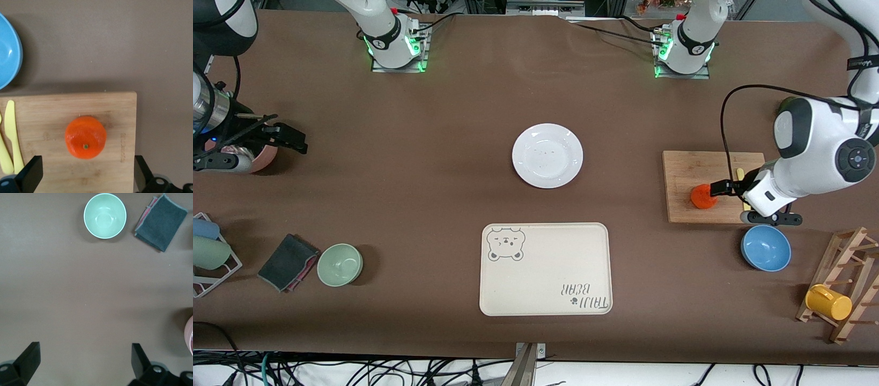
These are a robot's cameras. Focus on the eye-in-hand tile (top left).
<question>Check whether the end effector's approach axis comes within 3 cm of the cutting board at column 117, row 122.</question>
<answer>no</answer>
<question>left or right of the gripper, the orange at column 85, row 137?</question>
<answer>left</answer>
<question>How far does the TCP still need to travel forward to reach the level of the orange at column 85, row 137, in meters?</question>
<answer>0.093 m</answer>
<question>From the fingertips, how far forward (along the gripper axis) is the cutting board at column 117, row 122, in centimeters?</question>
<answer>15.1 cm</answer>
